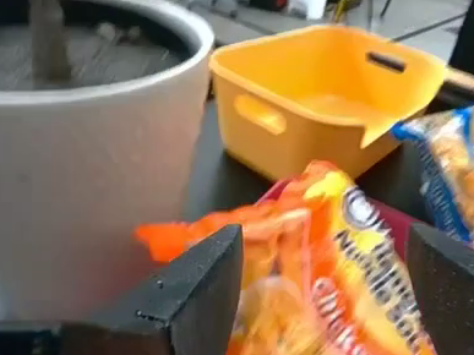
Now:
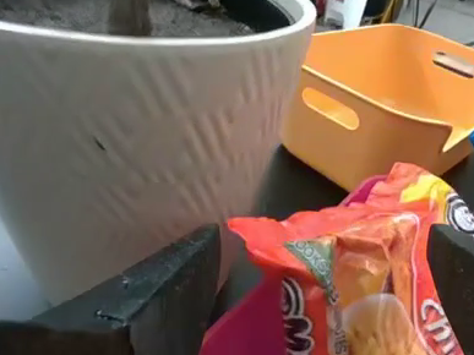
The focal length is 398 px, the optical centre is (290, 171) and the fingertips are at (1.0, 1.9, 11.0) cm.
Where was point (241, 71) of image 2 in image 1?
[140, 112]
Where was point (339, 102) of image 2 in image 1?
[270, 107]
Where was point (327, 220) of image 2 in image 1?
[234, 220]
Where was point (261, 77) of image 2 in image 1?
[159, 114]
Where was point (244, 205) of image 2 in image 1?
[167, 210]
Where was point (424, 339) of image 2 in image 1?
[314, 311]
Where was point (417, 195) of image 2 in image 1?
[316, 192]
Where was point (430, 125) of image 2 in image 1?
[345, 127]
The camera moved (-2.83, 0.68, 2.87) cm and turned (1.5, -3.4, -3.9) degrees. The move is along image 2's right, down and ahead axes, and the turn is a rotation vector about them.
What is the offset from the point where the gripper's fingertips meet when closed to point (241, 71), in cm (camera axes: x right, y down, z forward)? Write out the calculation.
In image 1: (140, 112)
Lens distortion: small
Corrected for the turn = (140, 112) rotated by (-1.5, 3.4, 3.9) degrees = (171, 115)
Shift in x = 171 - 241 = -70 px
Pixels from centre = 171 - 290 = -119 px
Depth = (focal length * move right - pixels from centre * move ahead) / shift = (398 * (-2.83) - (-119) * 2.87) / (-70) = (-1126.34 - (-341.53)) / (-70) = -784.81 / (-70) = 11.2 cm
Right of the camera = (x - centre x) * depth / focal length = (241 - 290) * 11.2 / 398 = -1.4 cm
Down from the camera = (y - centre y) * depth / focal length = (71 - 171) * 11.2 / 398 = -2.8 cm
Offset = (right, down, depth) - fingertips = (-1.4, -2.8, 11.2) - (1.0, 1.9, 11.0) = (-2.4, -4.7, 0.2) cm
Would the fingertips close on that exact spot? no
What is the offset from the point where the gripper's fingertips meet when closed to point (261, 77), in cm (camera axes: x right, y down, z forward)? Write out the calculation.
In image 1: (159, 114)
Lens distortion: small
Corrected for the turn = (159, 114) rotated by (-1.5, 3.4, 3.9) degrees = (189, 118)
Shift in x = 189 - 261 = -72 px
Pixels from centre = 189 - 290 = -101 px
Depth = (focal length * move right - pixels from centre * move ahead) / shift = (398 * (-2.83) - (-101) * 2.87) / (-72) = (-1126.34 - (-289.87)) / (-72) = -836.47 / (-72) = 11.6 cm
Right of the camera = (x - centre x) * depth / focal length = (261 - 290) * 11.6 / 398 = -0.8 cm
Down from the camera = (y - centre y) * depth / focal length = (77 - 171) * 11.6 / 398 = -2.7 cm
Offset = (right, down, depth) - fingertips = (-0.8, -2.7, 11.6) - (1.0, 1.9, 11.0) = (-1.8, -4.6, 0.6) cm
Would the fingertips close on that exact spot? no
